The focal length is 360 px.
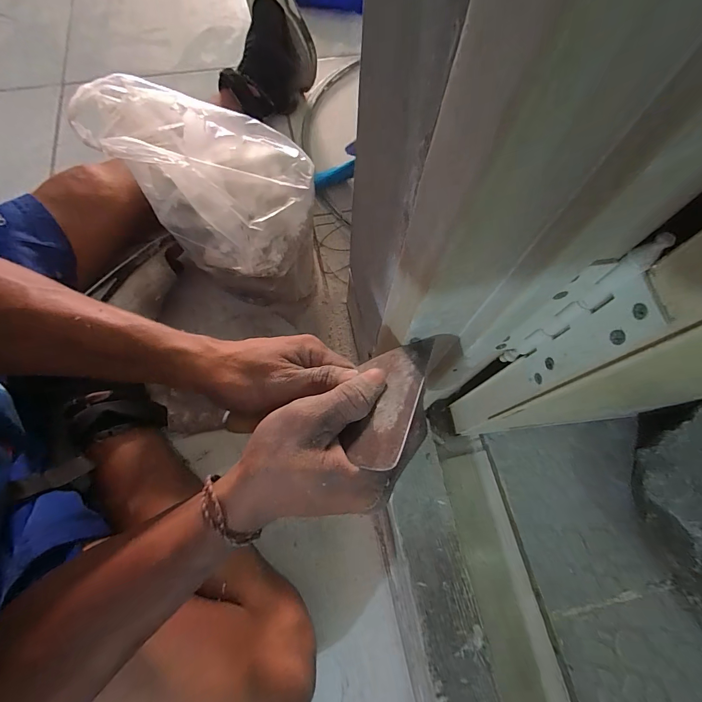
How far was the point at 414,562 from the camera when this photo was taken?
0.362 m

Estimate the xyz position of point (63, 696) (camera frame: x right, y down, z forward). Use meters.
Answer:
(-0.160, 0.192, 0.198)

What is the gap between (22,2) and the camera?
808 millimetres

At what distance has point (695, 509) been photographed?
0.356m

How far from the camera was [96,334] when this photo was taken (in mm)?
237

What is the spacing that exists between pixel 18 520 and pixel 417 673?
0.395 metres

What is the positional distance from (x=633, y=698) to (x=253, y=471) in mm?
488

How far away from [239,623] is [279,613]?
0.123ft

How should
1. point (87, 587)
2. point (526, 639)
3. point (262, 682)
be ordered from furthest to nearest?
1. point (526, 639)
2. point (262, 682)
3. point (87, 587)

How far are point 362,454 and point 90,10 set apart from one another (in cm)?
118.7

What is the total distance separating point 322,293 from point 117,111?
1.023 feet

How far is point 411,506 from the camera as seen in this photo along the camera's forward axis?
37.9 centimetres

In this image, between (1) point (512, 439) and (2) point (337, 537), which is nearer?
(2) point (337, 537)

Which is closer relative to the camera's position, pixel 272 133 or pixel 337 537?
pixel 337 537

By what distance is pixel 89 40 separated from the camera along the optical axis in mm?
733

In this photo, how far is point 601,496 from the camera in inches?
17.66

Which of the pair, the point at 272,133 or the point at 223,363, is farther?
the point at 272,133

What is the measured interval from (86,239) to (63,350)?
26.0 cm

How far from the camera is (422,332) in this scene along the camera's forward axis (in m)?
0.222

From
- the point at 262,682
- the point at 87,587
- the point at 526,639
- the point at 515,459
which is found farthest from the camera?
the point at 515,459

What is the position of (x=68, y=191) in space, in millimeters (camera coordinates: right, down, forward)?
(-353, -199, 447)

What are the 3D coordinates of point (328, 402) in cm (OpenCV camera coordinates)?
(-1.2, 2.8, 19.4)

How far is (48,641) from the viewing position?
0.655ft
